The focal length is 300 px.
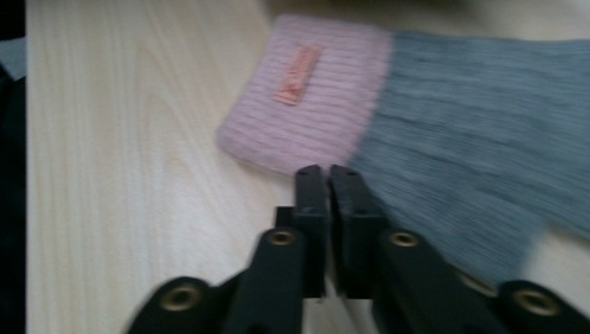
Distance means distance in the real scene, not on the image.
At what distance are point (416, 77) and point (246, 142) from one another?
0.244ft

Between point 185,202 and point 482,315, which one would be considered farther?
point 185,202

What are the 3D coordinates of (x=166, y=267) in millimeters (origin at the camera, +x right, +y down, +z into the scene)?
(-50, 39, 117)

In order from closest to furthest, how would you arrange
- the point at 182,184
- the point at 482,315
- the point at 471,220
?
the point at 482,315
the point at 471,220
the point at 182,184

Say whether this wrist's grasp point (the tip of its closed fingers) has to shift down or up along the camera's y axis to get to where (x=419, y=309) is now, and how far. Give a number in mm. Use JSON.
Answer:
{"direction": "down", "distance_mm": 17}

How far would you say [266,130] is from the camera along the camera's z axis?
0.120 m

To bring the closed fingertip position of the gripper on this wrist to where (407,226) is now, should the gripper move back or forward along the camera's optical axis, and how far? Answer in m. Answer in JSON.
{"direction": "back", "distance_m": 0.021}

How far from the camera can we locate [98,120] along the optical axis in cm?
15.7

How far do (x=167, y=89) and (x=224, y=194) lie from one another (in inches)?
2.82

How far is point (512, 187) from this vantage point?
0.090 metres

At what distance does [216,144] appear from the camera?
0.138 metres

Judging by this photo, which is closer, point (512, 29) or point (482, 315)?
point (482, 315)

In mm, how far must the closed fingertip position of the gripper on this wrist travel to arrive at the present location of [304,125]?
23

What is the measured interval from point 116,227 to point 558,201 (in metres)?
0.158

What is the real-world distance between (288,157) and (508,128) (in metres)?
0.073

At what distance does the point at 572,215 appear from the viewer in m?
0.089

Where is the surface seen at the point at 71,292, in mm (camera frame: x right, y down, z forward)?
(-88, 50, 119)

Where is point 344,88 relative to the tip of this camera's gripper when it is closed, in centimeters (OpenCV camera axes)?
(1.1, -3.8, 1.1)

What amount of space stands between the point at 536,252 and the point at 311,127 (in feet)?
0.260

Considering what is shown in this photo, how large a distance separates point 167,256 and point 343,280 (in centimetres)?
7.6

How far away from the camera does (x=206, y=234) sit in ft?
0.394

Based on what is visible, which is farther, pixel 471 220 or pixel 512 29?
pixel 512 29

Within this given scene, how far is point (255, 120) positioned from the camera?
125mm

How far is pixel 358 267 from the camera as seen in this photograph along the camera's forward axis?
2.87 inches

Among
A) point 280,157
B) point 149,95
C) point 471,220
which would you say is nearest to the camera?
point 471,220

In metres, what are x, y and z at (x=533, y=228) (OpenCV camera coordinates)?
(0.068, 0.018, 0.085)

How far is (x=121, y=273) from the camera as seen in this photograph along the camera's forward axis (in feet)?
0.390
